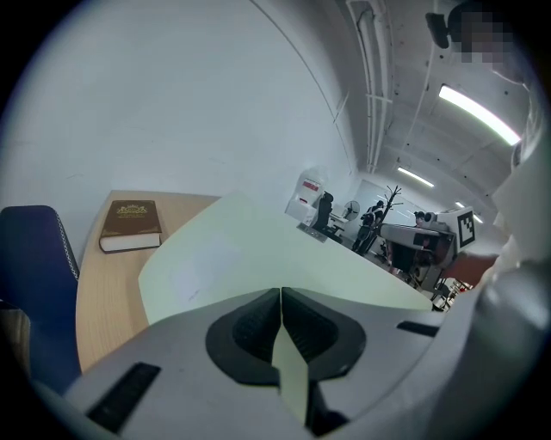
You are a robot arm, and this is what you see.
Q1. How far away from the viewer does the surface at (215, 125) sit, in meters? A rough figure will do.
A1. About 0.61 m.

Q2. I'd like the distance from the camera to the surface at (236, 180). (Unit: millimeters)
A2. About 930 mm.

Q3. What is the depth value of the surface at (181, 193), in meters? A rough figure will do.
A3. About 0.65 m.

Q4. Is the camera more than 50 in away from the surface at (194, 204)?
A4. No.

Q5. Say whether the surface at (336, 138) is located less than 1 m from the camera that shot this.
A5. No.

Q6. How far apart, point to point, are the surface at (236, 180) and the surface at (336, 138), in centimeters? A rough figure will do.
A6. About 186 cm.

